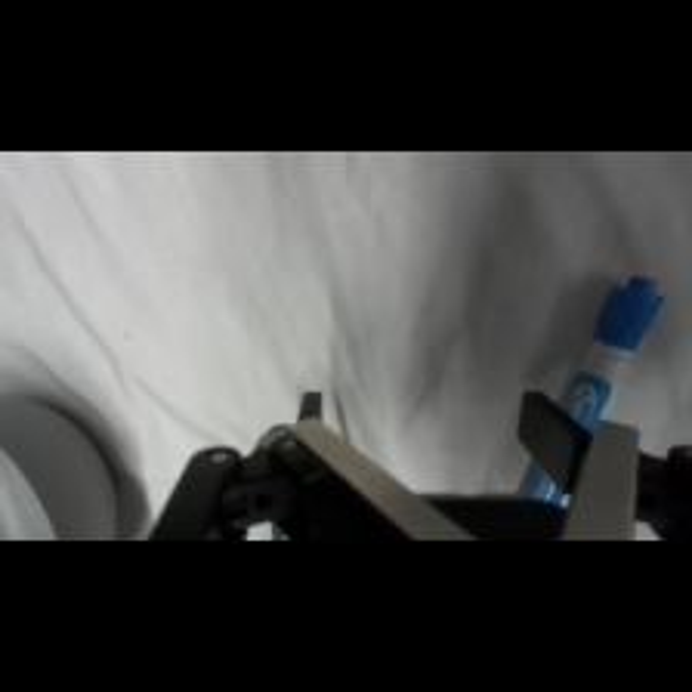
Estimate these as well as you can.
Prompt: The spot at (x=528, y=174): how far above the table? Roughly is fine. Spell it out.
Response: Zero centimetres.

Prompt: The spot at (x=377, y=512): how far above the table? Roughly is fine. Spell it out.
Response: Twelve centimetres.

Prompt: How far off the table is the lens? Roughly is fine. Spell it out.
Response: Eighteen centimetres.

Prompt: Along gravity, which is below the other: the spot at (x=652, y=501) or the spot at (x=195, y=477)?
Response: The spot at (x=652, y=501).

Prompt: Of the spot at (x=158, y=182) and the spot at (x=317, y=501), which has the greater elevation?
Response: The spot at (x=317, y=501).

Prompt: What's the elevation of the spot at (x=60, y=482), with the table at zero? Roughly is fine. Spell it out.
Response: Four centimetres.

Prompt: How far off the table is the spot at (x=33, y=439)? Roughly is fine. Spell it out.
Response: Four centimetres.

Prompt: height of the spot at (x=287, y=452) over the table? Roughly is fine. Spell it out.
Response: Ten centimetres.

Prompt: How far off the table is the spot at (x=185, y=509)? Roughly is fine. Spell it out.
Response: Twelve centimetres.

